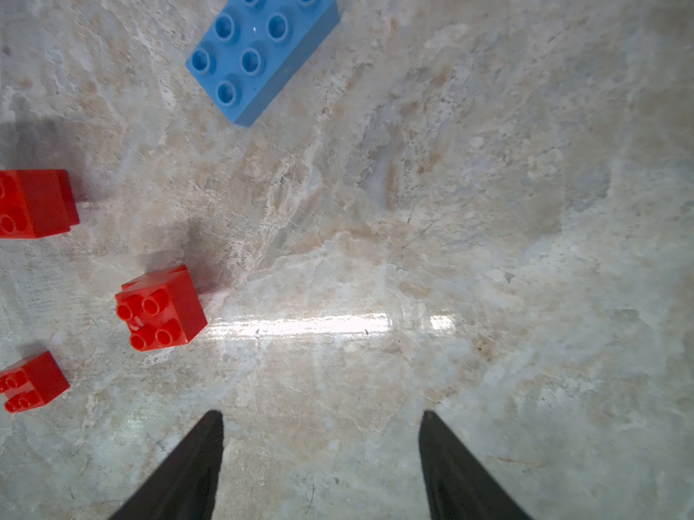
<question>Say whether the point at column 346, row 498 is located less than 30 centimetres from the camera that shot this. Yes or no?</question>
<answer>Yes.</answer>
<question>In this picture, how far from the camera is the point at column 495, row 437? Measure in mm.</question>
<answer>Its depth is about 184 millimetres.</answer>
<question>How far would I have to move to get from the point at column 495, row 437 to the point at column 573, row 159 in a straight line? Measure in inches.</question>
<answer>Approximately 5.9 inches.</answer>
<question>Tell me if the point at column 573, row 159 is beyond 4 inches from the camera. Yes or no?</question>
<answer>Yes.</answer>
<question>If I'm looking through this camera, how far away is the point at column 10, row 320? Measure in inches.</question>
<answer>Estimated at 8.0 inches.</answer>
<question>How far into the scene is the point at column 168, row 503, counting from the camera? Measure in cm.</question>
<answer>Depth: 6.2 centimetres.</answer>
